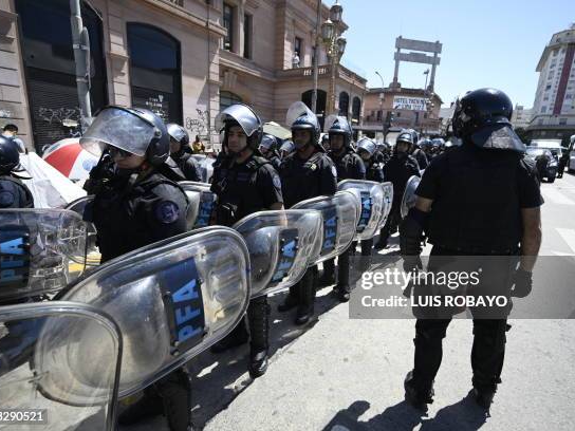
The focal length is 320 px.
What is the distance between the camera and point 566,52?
7867cm

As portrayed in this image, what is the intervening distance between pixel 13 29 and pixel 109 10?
3330mm

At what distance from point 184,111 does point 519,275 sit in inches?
583

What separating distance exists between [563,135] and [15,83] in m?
96.1

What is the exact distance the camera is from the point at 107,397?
1343 mm

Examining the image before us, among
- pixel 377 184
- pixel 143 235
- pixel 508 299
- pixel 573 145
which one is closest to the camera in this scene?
pixel 143 235

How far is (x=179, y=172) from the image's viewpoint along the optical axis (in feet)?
6.12

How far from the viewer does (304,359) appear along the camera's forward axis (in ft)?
8.93

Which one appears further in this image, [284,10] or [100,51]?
[284,10]

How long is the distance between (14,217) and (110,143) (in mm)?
1564

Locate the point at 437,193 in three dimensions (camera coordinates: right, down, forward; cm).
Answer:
(95, -14, 203)

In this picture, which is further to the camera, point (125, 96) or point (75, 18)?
point (125, 96)

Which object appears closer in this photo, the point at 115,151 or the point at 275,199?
the point at 115,151

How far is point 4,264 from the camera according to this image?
2.40m

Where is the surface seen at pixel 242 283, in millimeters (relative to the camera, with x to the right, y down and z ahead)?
(-264, 402, 1902)

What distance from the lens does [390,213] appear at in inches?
235

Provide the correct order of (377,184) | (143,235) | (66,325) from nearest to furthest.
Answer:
1. (66,325)
2. (143,235)
3. (377,184)

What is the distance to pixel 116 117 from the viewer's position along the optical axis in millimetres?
1679

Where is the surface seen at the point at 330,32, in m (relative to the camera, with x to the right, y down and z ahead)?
(1.64, -6.98, 12.24)

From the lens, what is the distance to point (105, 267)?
1.31 m

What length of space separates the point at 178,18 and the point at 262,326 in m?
14.5

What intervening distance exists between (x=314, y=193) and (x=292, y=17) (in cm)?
2367

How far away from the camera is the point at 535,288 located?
4.19 m
